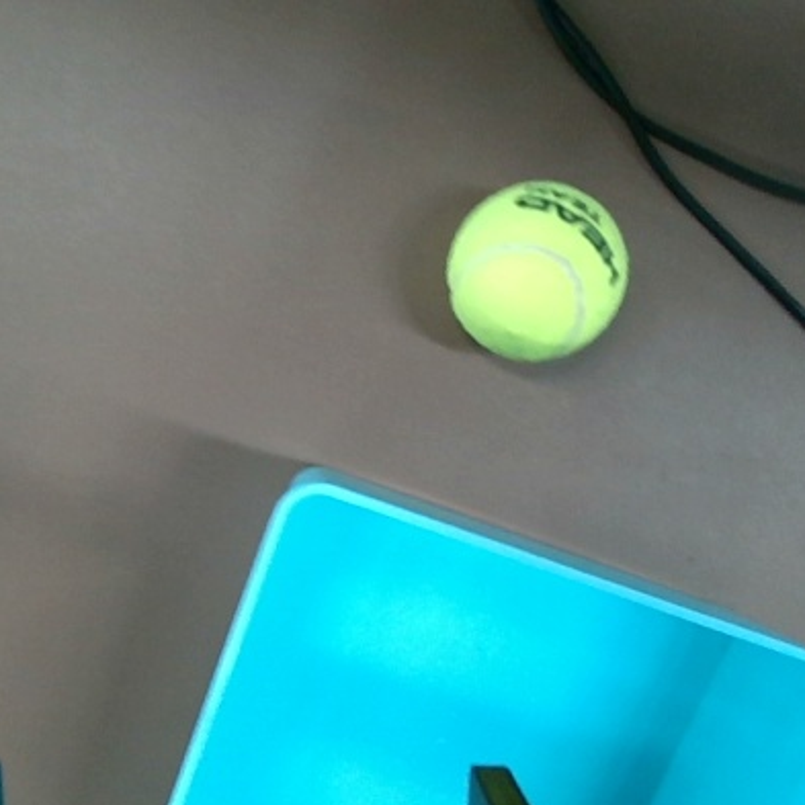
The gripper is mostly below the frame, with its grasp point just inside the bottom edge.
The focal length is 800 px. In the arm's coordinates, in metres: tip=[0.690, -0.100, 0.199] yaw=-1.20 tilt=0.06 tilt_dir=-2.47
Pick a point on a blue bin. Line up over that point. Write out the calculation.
Blue bin: at (410, 644)
Spot straight below the gripper: (255, 616)
Error right in the image ≈ 0.070 m
Error up in the image ≈ -0.046 m
Image right, in the arm's axes = (cos(yaw), sin(yaw)) = (cos(-1.20), sin(-1.20)) = (0.362, -0.932)
Image up, in the arm's axes = (-sin(yaw), cos(yaw)) = (0.932, 0.362)
Move = error right × image right + error up × image up = 0.070 × (0.362, -0.932) + (-0.046) × (0.932, 0.362) = (-0.018, -0.082) m
Goal = tip + move = (0.690, -0.100) + (-0.018, -0.082) = (0.672, -0.182) m
Length of the move = √((-0.018)² + (-0.082)²) = 0.084 m
Lined up already (within 0.02 m)? 0.084 ≥ 0.02, so no
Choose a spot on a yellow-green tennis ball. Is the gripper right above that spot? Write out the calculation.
Yellow-green tennis ball: at (539, 255)
Spot straight below the gripper: (255, 616)
Error right in the image ≈ 0.103 m
Error up in the image ≈ 0.122 m
Image right, in the arm's axes = (cos(yaw), sin(yaw)) = (cos(-1.20), sin(-1.20)) = (0.362, -0.932)
Image up, in the arm's axes = (-sin(yaw), cos(yaw)) = (0.932, 0.362)
Move = error right × image right + error up × image up = 0.103 × (0.362, -0.932) + 0.122 × (0.932, 0.362) = (0.151, -0.052) m
Goal = tip + move = (0.690, -0.100) + (0.151, -0.052) = (0.841, -0.152) m
Length of the move = √(0.151² + (-0.052)²) = 0.160 m
Lined up (within 0.02 m)? 0.160 ≥ 0.02, so no
